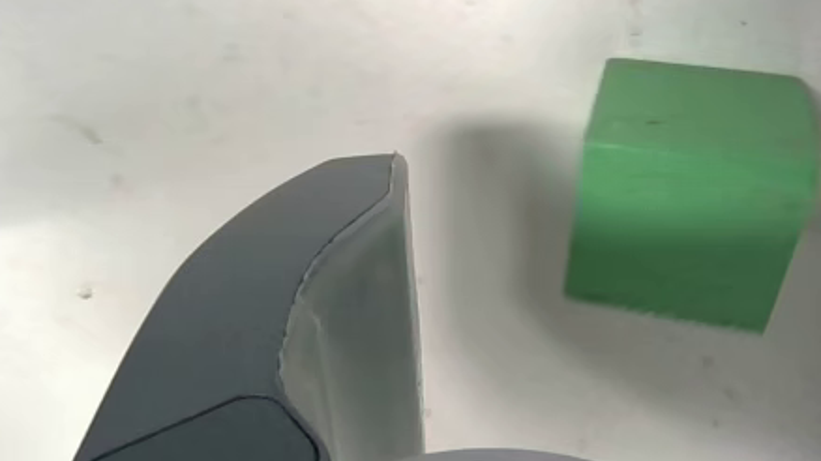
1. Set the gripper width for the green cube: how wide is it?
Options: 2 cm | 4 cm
4 cm
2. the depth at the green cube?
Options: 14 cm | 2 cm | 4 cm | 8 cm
14 cm
